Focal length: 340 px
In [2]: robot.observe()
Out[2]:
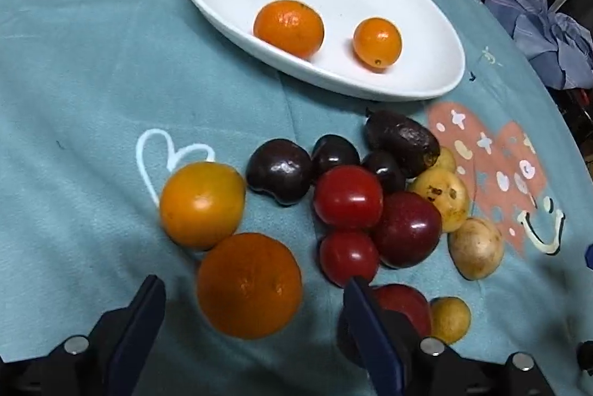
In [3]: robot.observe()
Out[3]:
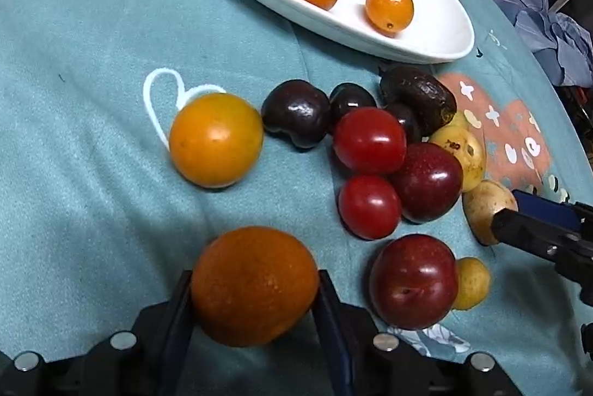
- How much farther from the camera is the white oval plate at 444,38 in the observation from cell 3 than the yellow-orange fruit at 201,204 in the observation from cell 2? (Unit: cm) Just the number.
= 9.7
